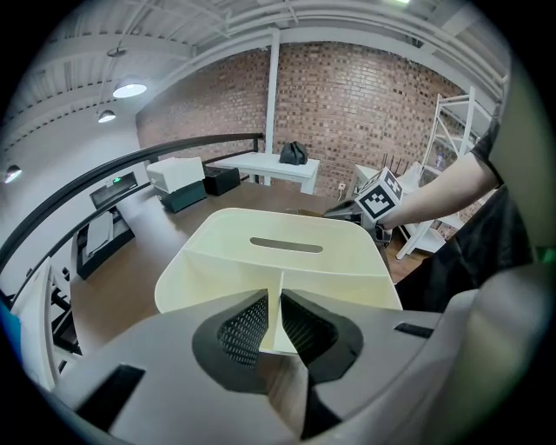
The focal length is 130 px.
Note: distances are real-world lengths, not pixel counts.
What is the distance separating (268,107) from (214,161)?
116.1cm

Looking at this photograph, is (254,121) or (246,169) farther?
(254,121)

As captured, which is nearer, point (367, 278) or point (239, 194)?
point (367, 278)

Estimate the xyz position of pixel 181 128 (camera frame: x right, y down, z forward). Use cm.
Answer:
(-240.6, -222.1, 235.8)

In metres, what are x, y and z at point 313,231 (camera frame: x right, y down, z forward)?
(0.049, 0.018, 0.191)

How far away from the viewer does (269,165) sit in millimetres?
967

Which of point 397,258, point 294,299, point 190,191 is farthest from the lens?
point 397,258

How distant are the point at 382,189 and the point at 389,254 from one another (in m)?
1.63

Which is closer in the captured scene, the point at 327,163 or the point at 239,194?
the point at 239,194

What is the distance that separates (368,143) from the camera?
138.7 centimetres

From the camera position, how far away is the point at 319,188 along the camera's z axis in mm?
1998

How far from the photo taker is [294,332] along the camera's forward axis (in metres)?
0.09

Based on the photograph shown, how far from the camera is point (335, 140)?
153.6cm

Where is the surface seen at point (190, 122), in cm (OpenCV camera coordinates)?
(-199.8, -217.8, 219.7)

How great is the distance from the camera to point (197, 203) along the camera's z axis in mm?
469

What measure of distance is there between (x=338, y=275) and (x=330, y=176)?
1972 millimetres

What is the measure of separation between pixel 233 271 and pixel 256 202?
388 mm

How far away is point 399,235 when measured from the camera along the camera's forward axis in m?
1.52

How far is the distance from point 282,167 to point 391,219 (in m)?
0.84

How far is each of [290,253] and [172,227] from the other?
15.35 inches

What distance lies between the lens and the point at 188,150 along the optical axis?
8.719 feet

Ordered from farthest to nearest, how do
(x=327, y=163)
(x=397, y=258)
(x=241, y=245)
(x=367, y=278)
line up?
(x=327, y=163) → (x=397, y=258) → (x=241, y=245) → (x=367, y=278)

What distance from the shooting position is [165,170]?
1.043ft
